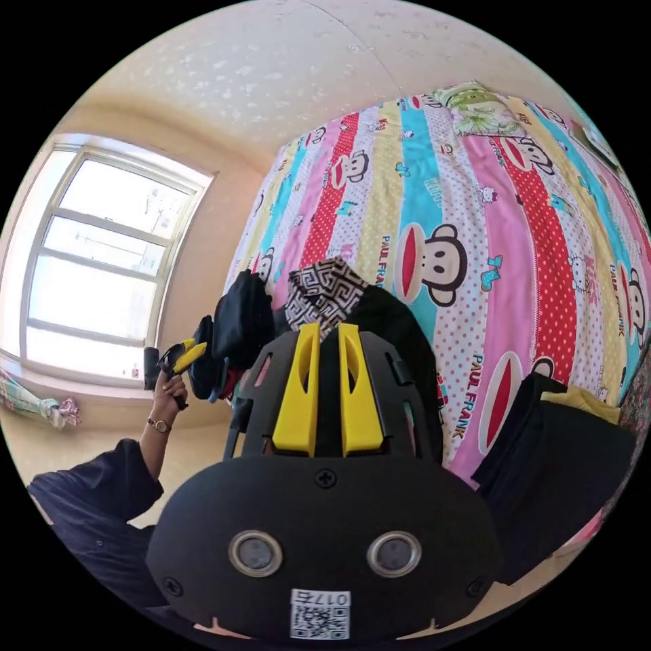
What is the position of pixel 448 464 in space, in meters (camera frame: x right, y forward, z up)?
(0.271, 0.305, -0.293)

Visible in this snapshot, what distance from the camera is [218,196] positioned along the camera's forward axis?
1196 millimetres

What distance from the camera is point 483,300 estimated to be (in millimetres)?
325

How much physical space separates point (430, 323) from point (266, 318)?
1.828ft

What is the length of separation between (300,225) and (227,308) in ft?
1.53

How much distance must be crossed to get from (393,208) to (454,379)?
49.0cm

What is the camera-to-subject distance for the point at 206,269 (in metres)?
1.31

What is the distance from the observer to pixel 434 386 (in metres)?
0.36

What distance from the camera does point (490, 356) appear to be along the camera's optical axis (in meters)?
0.30

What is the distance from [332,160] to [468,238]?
0.73 m

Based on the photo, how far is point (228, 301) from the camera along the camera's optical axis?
2.518ft

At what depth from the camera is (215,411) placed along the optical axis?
63.79 inches

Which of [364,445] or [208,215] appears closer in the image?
[364,445]

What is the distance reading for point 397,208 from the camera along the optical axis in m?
0.47

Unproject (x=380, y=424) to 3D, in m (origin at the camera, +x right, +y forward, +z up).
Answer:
(0.020, 0.064, -0.035)

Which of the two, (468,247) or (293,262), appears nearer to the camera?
(468,247)

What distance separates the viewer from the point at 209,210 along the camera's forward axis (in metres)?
1.19

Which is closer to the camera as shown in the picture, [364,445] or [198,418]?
[364,445]

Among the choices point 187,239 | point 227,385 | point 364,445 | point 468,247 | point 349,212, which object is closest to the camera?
point 364,445

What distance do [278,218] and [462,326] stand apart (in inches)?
35.95

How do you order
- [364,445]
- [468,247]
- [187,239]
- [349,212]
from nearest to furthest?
[364,445] → [468,247] → [349,212] → [187,239]

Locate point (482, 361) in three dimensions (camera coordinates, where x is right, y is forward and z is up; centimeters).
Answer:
(32.8, 31.4, -6.4)

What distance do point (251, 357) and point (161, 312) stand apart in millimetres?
1088
